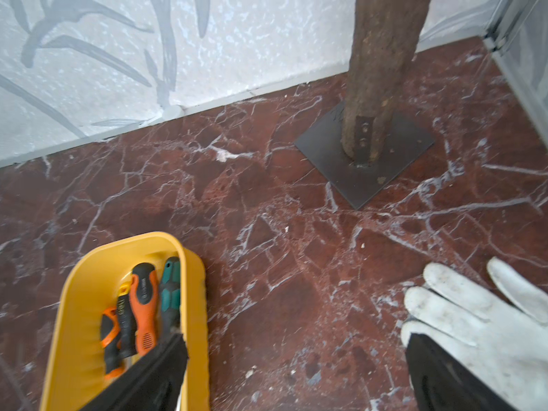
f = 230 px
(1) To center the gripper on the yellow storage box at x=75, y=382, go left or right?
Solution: left
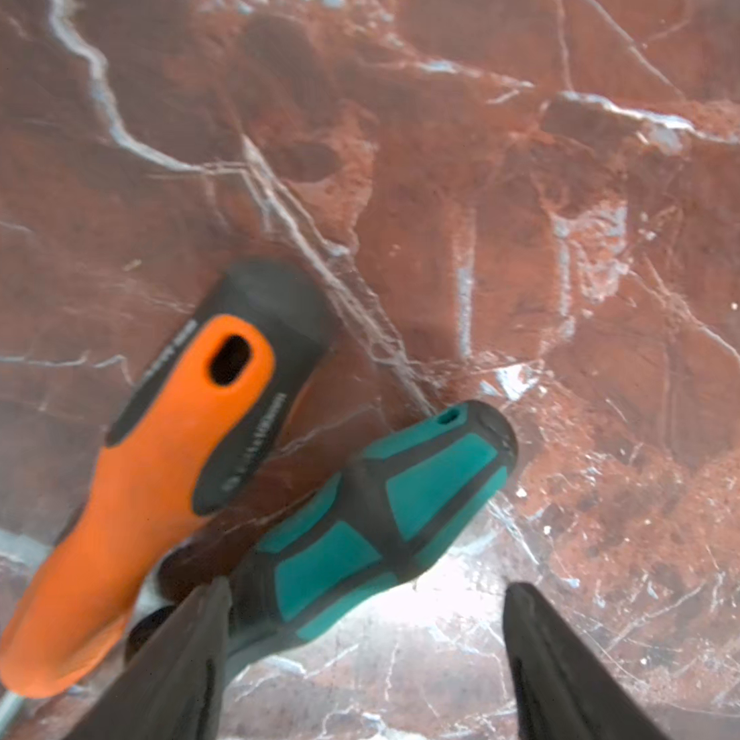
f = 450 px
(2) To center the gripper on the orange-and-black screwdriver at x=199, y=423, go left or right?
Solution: left
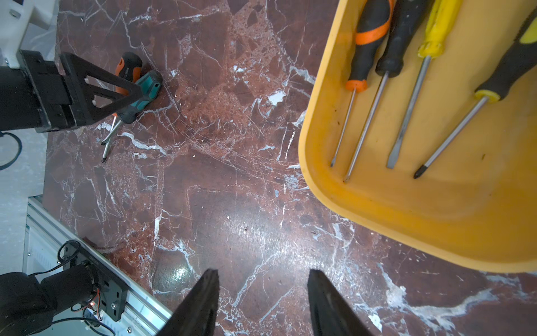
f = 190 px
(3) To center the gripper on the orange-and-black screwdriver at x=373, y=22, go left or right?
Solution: right
